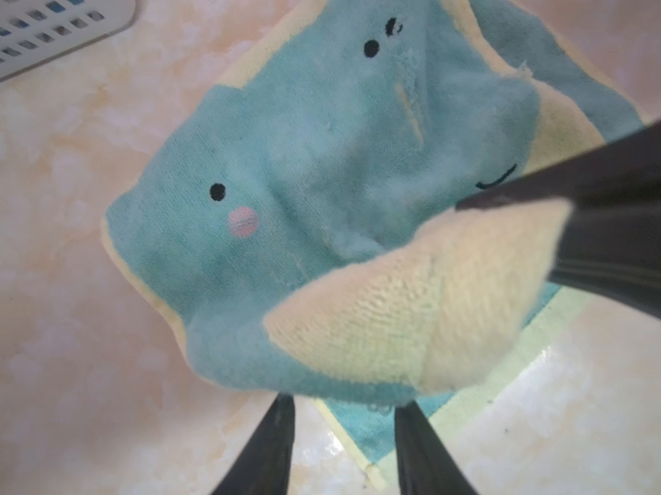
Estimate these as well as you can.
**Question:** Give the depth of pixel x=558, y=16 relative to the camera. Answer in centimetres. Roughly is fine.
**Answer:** 16 centimetres

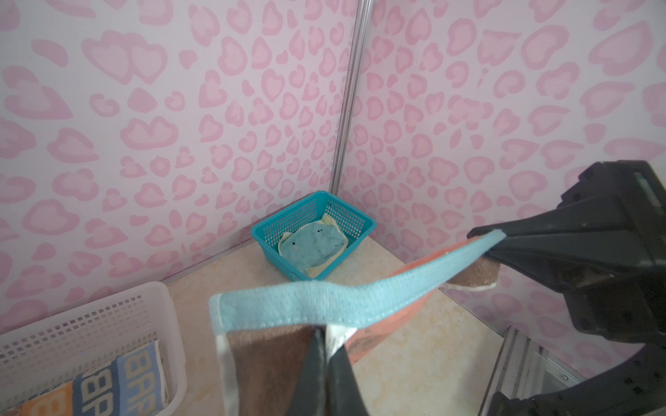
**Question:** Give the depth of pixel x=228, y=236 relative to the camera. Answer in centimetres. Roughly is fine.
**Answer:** 76 centimetres

